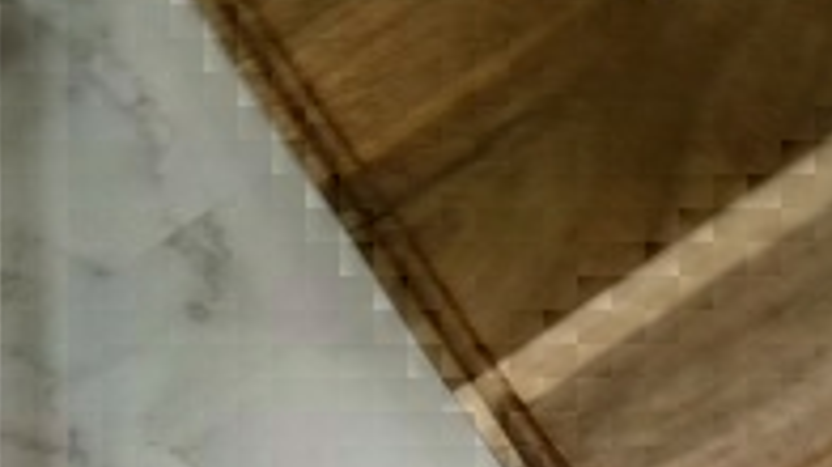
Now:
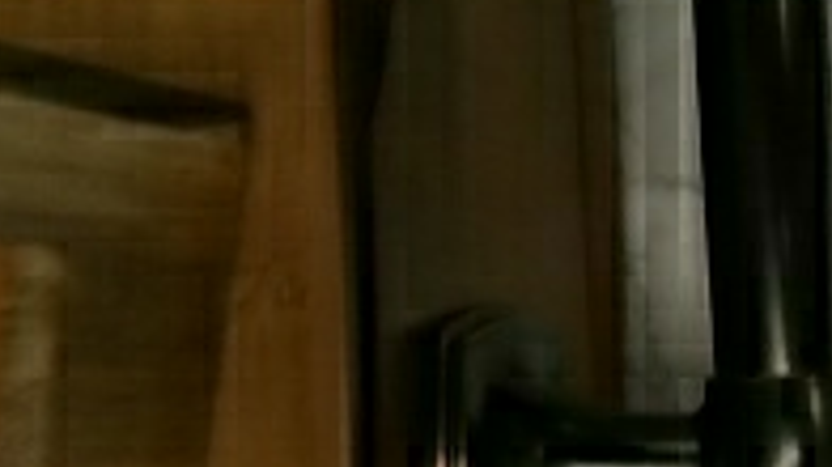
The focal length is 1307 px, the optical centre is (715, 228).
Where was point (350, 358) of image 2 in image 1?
out of view
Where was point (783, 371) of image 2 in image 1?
out of view
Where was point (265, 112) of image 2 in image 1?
out of view
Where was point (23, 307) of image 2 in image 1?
out of view
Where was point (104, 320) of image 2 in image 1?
out of view
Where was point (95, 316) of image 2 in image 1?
out of view
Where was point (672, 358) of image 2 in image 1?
out of view
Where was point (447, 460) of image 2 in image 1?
out of view
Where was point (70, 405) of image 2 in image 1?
out of view
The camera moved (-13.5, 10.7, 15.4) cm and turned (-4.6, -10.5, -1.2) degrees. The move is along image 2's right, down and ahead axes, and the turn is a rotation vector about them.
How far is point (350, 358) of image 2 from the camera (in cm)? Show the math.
In image 1: out of view, so can't triangulate
Depth by eye ≈ 16.8 cm
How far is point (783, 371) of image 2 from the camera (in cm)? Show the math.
In image 1: out of view, so can't triangulate
Depth by eye ≈ 19.7 cm
